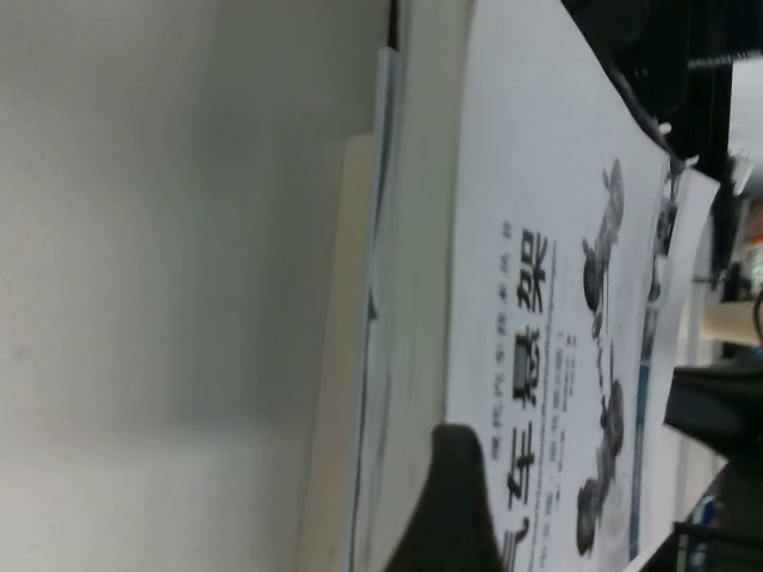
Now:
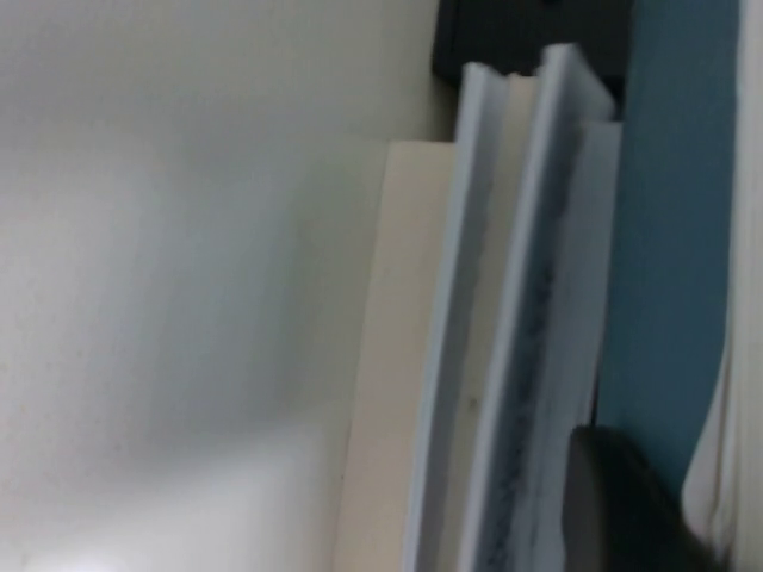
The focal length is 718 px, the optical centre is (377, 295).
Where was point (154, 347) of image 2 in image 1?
[133, 233]
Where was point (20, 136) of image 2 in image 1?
[38, 48]
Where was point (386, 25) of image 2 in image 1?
[342, 46]
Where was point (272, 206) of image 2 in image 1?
[238, 157]
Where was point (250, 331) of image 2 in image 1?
[218, 251]
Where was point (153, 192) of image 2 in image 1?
[135, 115]
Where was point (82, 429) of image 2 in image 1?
[72, 276]
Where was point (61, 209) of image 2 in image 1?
[64, 106]
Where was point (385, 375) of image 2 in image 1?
[346, 323]
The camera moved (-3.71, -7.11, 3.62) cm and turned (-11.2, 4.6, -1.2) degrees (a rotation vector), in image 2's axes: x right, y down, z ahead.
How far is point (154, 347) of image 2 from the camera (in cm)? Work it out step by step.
Match in image 1: (133, 233)
Lens distortion: small
With the camera's turn undone = (133, 233) rotated by (11.2, -4.6, 1.2) degrees = (59, 77)
Shift in y = 77 − 347 = -270 px
Pixels from centre = 77 − 295 = -218 px
Depth = (focal length × move down − pixels from centre × move ahead) ÷ shift = (718 × (-7.11) − (-218) × 3.62) ÷ (-270) = (-5104.98 − (-789.16)) ÷ (-270) = -4315.82 ÷ (-270) = 16.0 cm
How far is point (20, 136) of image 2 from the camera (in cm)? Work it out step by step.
Match in image 1: (38, 48)
Lens distortion: small
With the camera's turn undone = (38, 48) rotated by (11.2, -4.6, 1.2) degrees = (-66, -148)
Shift in y = -148 − 136 = -284 px
Pixels from centre = -148 − 295 = -443 px
Depth = (focal length × move down − pixels from centre × move ahead) ÷ shift = (718 × (-7.11) − (-443) × 3.62) ÷ (-284) = (-5104.98 − (-1603.66)) ÷ (-284) = -3501.32 ÷ (-284) = 12.3 cm
